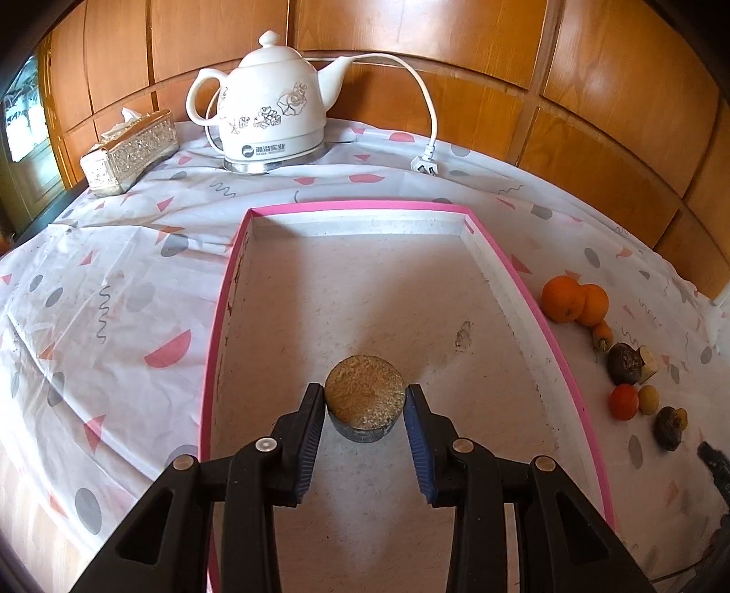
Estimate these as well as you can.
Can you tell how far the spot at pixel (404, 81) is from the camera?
12.0 inches

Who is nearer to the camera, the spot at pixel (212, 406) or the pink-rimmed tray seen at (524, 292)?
the spot at pixel (212, 406)

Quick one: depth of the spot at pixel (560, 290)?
7.1 inches

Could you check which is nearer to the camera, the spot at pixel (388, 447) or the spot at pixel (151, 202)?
the spot at pixel (388, 447)

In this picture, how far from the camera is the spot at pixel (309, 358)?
6.1 inches

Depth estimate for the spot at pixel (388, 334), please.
6.7 inches

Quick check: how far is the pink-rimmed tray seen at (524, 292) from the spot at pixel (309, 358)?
5.8 inches

